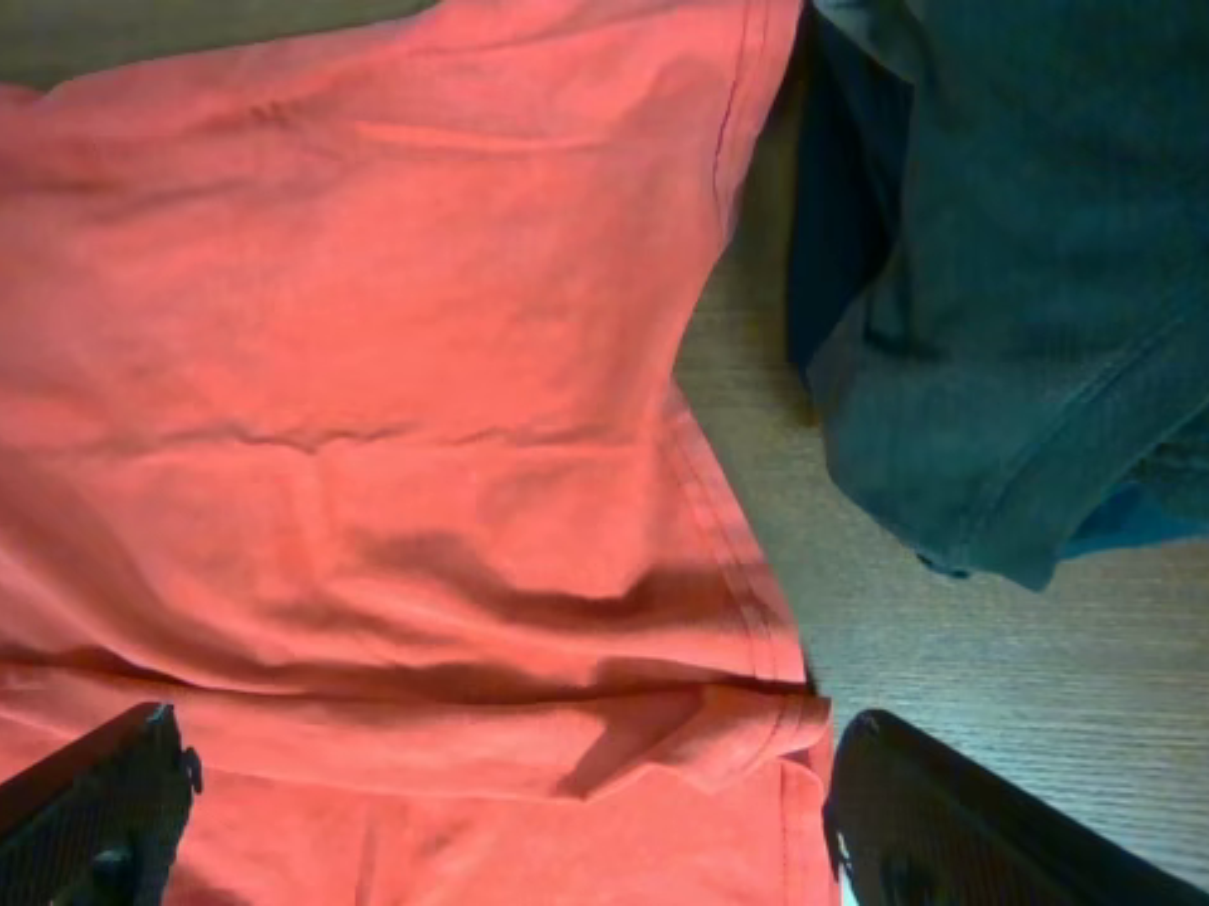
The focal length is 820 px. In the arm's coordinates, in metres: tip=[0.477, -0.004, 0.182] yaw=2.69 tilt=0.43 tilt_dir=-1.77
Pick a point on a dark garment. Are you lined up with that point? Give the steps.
Dark garment: pixel (1074, 278)
Going straight down, the gripper lands at: (571, 545)
Gap right in the image: about 0.123 m
Gap up in the image: about 0.076 m
Image right, in the arm's axes = (cos(yaw), sin(yaw)) = (cos(2.69), sin(2.69)) = (-0.900, 0.436)
Image up, in the arm's axes = (-sin(yaw), cos(yaw)) = (-0.436, -0.900)
Move = gap right * image right + gap up * image up = 0.123 * (-0.900, 0.436) + 0.076 * (-0.436, -0.900) = (-0.144, -0.015) m
New position = tip + move = (0.477, -0.004) + (-0.144, -0.015) = (0.333, -0.019) m
Distance to move = sqrt((-0.144)^2 + (-0.015)^2) = 0.145 m
Lined up (within 0.02 m)? 0.145 >= 0.02, so no
